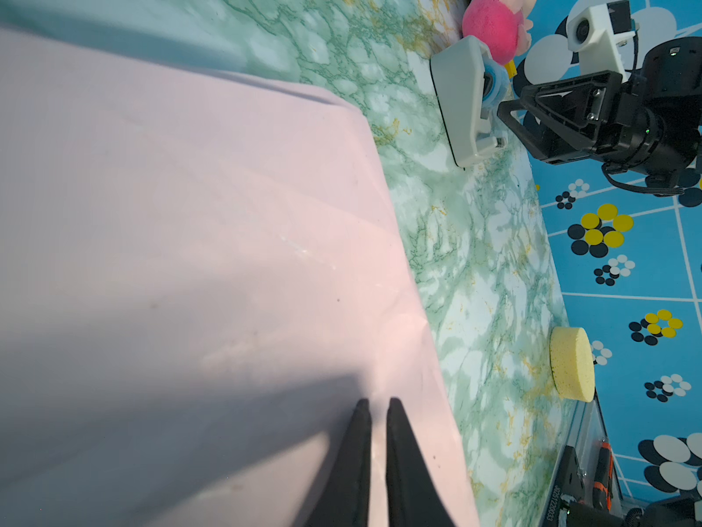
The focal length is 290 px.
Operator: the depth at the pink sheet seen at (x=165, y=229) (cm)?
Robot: 7.7
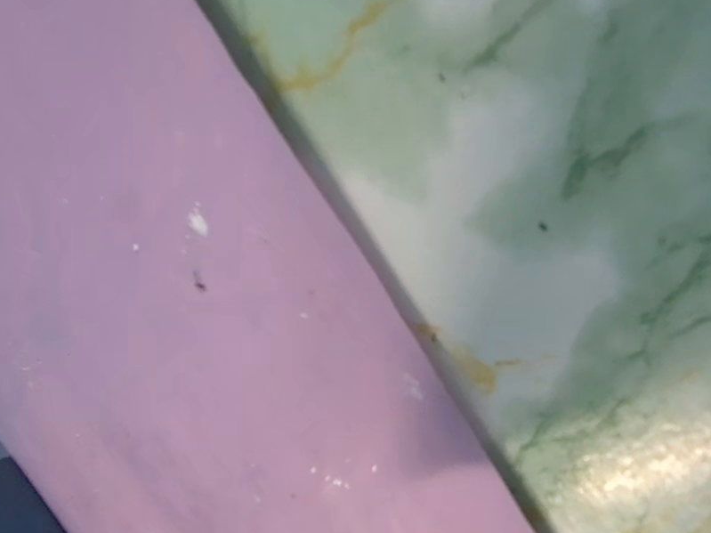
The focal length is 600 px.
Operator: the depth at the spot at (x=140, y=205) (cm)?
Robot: 14.1
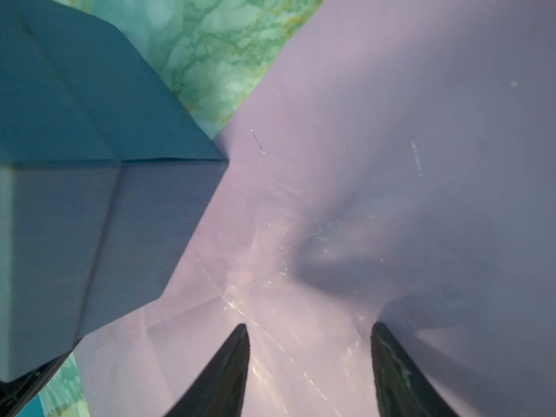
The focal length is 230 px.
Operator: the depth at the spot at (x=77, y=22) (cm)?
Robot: 13.7
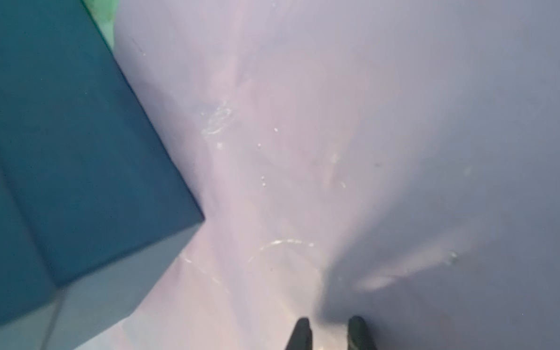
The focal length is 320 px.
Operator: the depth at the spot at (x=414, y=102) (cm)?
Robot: 6.6
